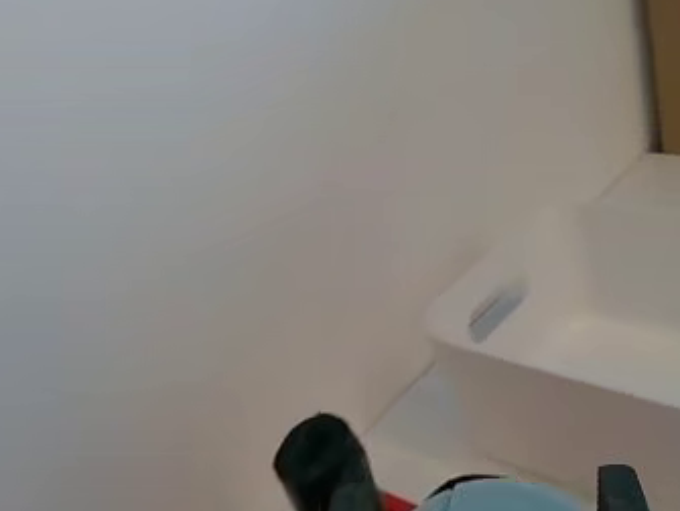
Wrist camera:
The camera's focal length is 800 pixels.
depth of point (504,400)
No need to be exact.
From the viewpoint of this photo, point (504,400) is 52 centimeters away.
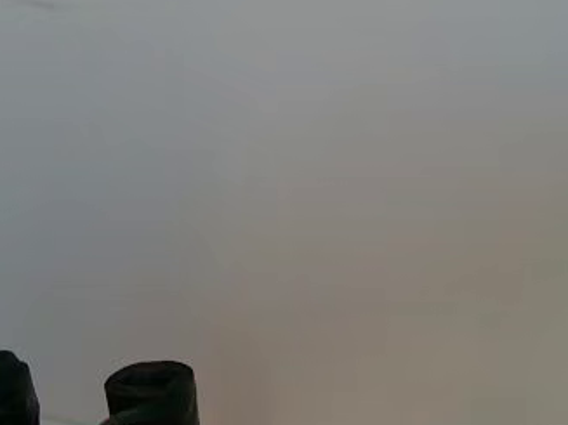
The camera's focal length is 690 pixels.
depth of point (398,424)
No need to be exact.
From the viewpoint of this photo, point (398,424) is 51 centimeters away.
